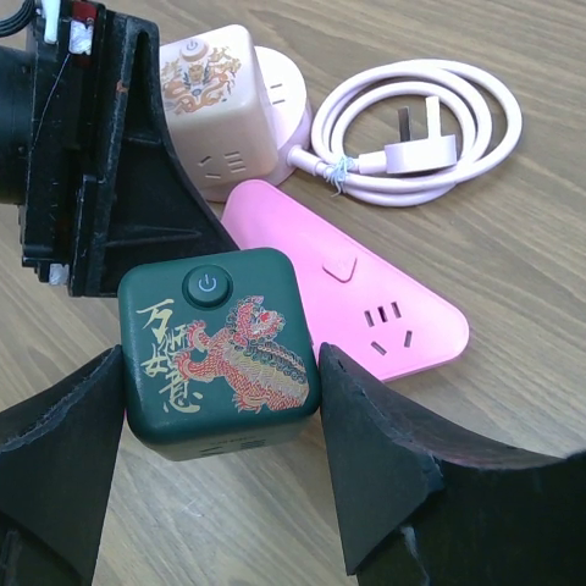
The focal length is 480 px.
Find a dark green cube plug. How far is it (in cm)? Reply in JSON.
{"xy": [222, 377], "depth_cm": 13.6}
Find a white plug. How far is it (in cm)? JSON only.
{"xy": [431, 153], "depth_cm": 24.5}
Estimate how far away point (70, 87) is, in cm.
15.1
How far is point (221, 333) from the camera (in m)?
0.141
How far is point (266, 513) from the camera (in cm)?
23.6
